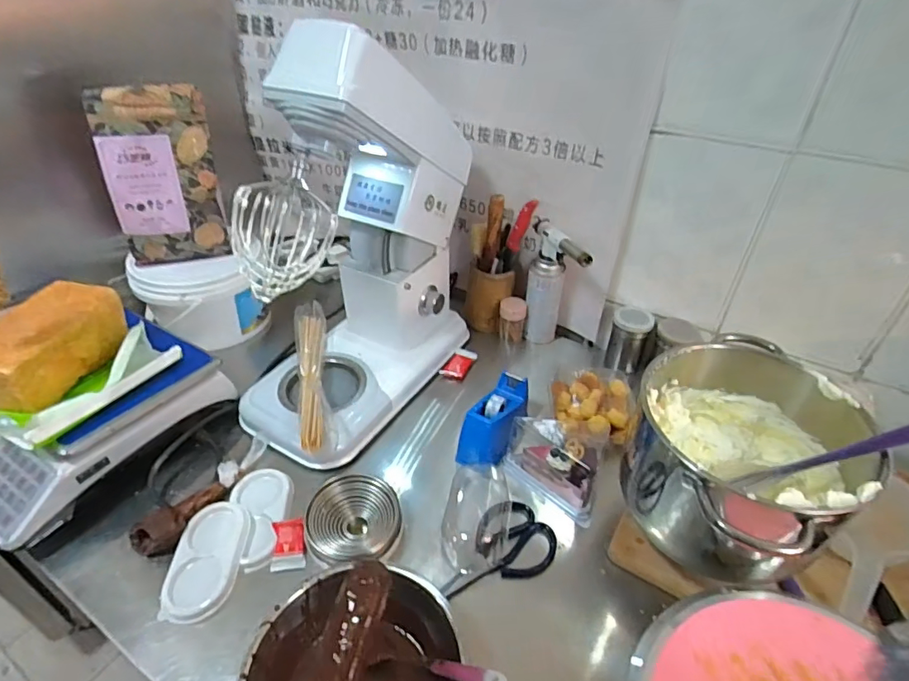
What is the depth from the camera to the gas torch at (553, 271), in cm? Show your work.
Edge pixels: (545, 218), (532, 343)
Actual span across the line of sight ≈ 22.8 cm
Span in the image = sqrt((545 - 532)^2 + (343 - 218)^2) = 126 px
Focal length ≈ 500 px
Distance = focal length * actual span / span in the image = 500 * 22.8 / 126 = 90.5 cm
